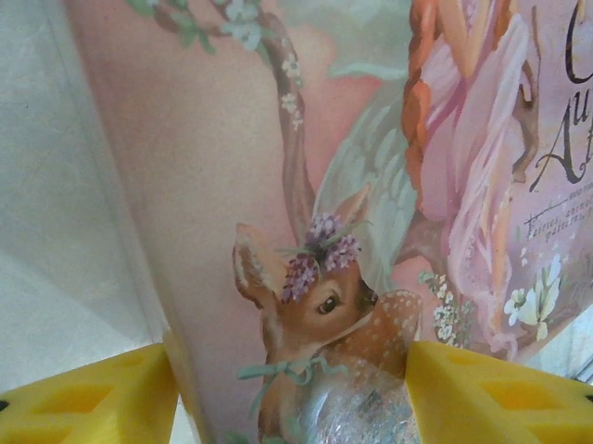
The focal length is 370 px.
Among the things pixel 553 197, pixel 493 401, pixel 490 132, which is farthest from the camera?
pixel 553 197

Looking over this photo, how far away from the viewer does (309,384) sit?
2.90 inches

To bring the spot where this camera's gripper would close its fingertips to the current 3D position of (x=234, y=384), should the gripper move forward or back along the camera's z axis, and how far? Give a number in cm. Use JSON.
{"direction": "back", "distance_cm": 2.8}

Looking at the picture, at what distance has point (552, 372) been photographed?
0.41m

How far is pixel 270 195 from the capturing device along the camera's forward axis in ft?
0.20

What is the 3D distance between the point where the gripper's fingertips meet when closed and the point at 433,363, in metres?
0.03

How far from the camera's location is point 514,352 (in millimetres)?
120

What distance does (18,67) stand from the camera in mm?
104

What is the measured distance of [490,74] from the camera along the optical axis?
83 mm

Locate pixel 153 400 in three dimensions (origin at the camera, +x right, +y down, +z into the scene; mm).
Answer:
(-29, 37, 76)

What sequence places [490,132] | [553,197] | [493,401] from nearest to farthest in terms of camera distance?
[493,401]
[490,132]
[553,197]

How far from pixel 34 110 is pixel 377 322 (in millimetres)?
115

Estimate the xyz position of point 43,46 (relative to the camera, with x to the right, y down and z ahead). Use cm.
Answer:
(-7.3, -5.2, 10.6)

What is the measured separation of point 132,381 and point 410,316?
6.2 cm

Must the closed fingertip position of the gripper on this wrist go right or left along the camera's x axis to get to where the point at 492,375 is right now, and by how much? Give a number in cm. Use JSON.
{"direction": "right", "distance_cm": 3.9}

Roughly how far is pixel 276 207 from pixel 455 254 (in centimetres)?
5.5

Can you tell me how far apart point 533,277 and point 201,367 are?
4.25 inches

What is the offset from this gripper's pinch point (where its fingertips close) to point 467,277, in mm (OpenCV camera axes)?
(46, -21, 4)

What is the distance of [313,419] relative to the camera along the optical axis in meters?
0.08

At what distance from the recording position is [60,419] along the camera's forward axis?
0.06 m

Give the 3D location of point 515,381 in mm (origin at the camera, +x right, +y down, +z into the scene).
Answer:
(43, 31, 69)

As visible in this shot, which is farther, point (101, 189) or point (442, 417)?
point (101, 189)

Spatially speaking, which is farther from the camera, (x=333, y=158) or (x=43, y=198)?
(x=43, y=198)

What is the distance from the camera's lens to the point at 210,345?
6.1 cm

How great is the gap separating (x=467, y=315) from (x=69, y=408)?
3.85 inches

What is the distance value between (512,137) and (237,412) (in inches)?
3.69

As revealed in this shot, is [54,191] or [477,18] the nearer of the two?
[477,18]
